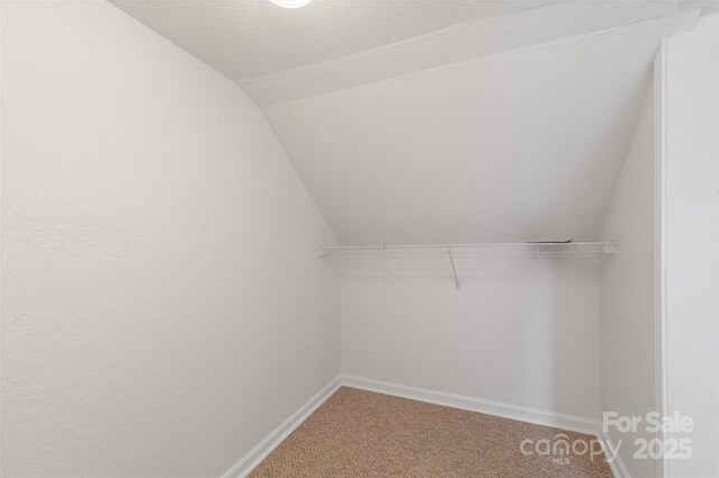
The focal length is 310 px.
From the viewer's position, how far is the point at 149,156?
4.19ft

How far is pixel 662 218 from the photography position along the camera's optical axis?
116cm

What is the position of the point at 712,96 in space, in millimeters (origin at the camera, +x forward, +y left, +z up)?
(1107, -1241, 502)

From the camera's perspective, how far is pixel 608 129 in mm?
1484

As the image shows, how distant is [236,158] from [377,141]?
785 millimetres

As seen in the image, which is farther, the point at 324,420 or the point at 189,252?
the point at 324,420

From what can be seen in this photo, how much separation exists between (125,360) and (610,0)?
86.3 inches

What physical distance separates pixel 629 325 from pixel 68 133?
2.42 m

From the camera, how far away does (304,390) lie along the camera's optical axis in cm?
226

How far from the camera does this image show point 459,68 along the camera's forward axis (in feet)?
4.70

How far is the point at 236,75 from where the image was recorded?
1618 millimetres

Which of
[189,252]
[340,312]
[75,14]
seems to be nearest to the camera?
[75,14]

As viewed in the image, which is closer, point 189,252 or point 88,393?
point 88,393

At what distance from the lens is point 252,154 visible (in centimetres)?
179

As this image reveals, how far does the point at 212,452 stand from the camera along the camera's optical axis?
153 centimetres

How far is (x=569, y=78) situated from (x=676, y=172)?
56 centimetres

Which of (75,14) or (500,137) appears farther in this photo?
(500,137)

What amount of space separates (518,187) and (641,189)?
56 centimetres

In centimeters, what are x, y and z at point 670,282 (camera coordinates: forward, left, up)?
(114, -112, -16)

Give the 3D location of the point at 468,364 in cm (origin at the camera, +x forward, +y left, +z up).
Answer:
(236, -82, -94)

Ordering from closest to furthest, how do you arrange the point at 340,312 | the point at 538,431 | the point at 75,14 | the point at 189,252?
the point at 75,14 < the point at 189,252 < the point at 538,431 < the point at 340,312

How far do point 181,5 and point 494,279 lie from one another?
2.31m

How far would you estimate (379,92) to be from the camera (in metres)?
1.60
